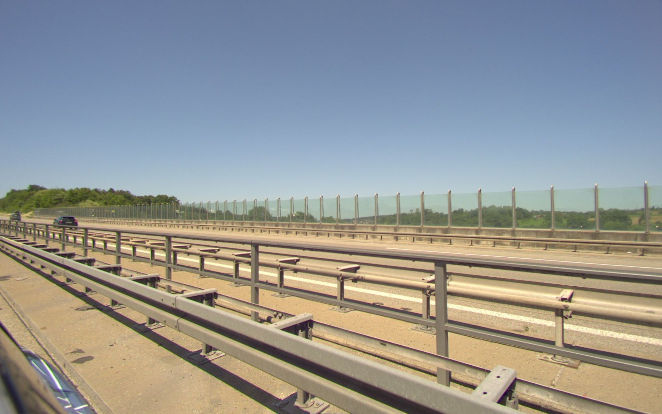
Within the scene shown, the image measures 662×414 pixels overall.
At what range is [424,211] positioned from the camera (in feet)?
82.2

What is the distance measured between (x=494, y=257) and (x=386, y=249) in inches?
230

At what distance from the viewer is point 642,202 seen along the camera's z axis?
17091 mm

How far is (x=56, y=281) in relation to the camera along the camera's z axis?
7081 mm

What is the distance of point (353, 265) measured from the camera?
1138 centimetres

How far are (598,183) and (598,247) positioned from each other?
3.27 metres

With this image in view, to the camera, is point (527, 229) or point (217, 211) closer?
point (527, 229)

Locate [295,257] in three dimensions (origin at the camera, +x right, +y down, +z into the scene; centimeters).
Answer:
(-122, 200, 1372)

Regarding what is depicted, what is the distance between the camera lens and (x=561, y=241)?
18.1m

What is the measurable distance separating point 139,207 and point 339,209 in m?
45.9

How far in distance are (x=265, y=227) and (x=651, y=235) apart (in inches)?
1172

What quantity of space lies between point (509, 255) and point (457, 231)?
6.10 metres

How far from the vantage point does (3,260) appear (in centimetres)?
1063

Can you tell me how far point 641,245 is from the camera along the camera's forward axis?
16.1 meters

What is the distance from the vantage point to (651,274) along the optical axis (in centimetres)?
1032

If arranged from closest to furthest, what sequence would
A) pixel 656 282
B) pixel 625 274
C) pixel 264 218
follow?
pixel 656 282 → pixel 625 274 → pixel 264 218

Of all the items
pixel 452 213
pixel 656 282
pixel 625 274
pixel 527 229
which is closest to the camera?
pixel 656 282

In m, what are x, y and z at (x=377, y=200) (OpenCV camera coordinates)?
(4.12, -0.40, 27.71)

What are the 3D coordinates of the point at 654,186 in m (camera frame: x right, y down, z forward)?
(16.09, -0.93, 16.82)

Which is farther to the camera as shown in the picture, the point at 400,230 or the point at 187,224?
the point at 187,224

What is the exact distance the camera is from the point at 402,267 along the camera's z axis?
1108 centimetres

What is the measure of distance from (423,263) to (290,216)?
22.8 m
